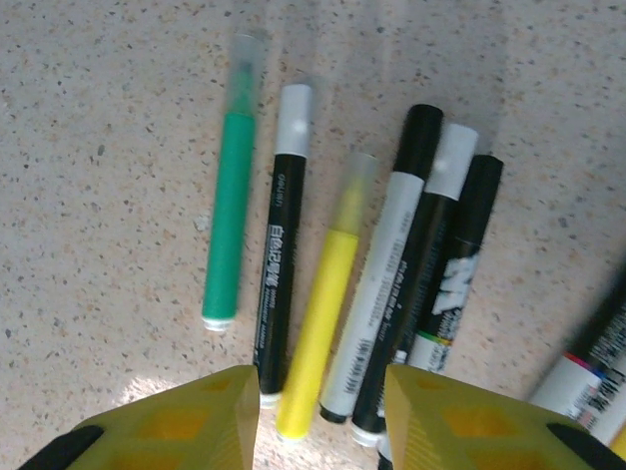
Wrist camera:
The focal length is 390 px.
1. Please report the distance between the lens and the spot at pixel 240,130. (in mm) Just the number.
177
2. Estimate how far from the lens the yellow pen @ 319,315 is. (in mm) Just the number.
172
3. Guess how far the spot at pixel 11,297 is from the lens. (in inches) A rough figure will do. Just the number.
8
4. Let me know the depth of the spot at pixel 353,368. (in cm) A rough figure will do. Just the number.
17
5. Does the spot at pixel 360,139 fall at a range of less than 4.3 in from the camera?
no
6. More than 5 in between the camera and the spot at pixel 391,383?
no
